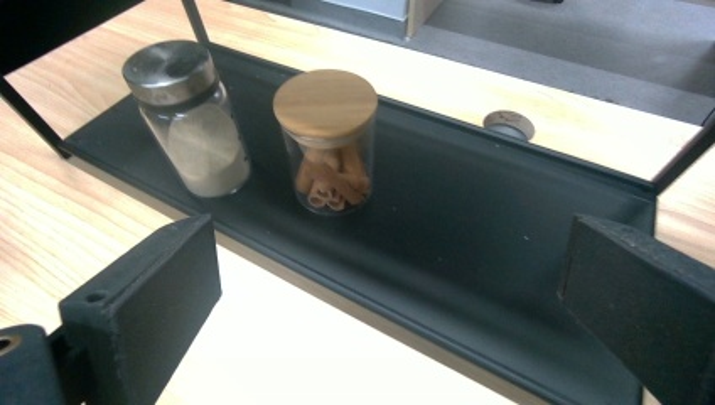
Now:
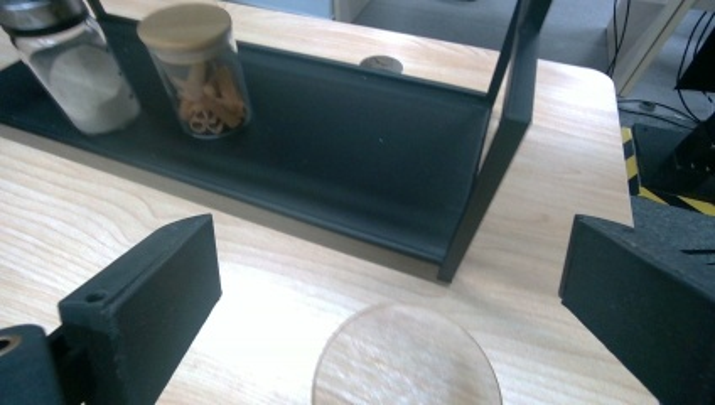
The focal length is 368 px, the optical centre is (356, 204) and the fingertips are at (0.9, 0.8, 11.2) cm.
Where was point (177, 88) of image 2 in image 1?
[299, 158]
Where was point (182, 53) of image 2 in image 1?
[324, 140]
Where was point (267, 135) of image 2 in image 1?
[391, 218]
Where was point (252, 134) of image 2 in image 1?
[374, 213]
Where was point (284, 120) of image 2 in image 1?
[408, 197]
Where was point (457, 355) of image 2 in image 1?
out of view
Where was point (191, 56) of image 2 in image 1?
[332, 143]
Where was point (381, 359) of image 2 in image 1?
out of view
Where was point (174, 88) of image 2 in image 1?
[296, 157]
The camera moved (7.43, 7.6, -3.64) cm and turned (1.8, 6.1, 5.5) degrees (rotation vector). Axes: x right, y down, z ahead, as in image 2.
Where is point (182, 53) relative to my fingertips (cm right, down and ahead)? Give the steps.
In image 1: (324, 140)
Lens distortion: small
With the camera's turn undone = (324, 140) rotated by (-1.8, -6.1, -5.5) degrees = (279, 156)
Disparity in y = 156 - 53 = 103 px
Pixels from centre = 156 - 204 = -48 px
Depth = (focal length · move down - pixels from centre · move ahead) / disparity = (368 · 7.6 - (-48) · (-3.64)) / 103 = (2796.8 - 174.72) / 103 = 2622.08 / 103 = 25.5 cm
Right of the camera = (x - centre x) · depth / focal length = (182 - 356) · 25.5 / 368 = -12.1 cm
Down from the camera = (y - centre y) · depth / focal length = (53 - 204) · 25.5 / 368 = -10.5 cm
Offset = (right, down, depth) - fingertips = (-12.1, -10.5, 25.5) - (0.9, 0.8, 11.2) = (-13.0, -11.3, 14.3) cm
If I closed now, would that point be between the fingertips? no
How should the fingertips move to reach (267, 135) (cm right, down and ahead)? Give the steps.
In image 1: (391, 218)
Lens distortion: small
With the camera's turn undone = (391, 218) rotated by (-1.8, -6.1, -5.5) degrees = (354, 228)
Disparity in y = 228 - 135 = 93 px
Pixels from centre = 228 - 204 = 24 px
Depth = (focal length · move down - pixels from centre · move ahead) / disparity = (368 · 7.6 - 24 · (-3.64)) / 93 = (2796.8 - (-87.36)) / 93 = 2884.16 / 93 = 31.0 cm
Right of the camera = (x - centre x) · depth / focal length = (267 - 356) · 31.0 / 368 = -7.5 cm
Down from the camera = (y - centre y) · depth / focal length = (135 - 204) · 31.0 / 368 = -5.8 cm
Offset = (right, down, depth) - fingertips = (-7.5, -5.8, 31.0) - (0.9, 0.8, 11.2) = (-8.4, -6.6, 19.8) cm
If I closed now, would that point be between the fingertips? no
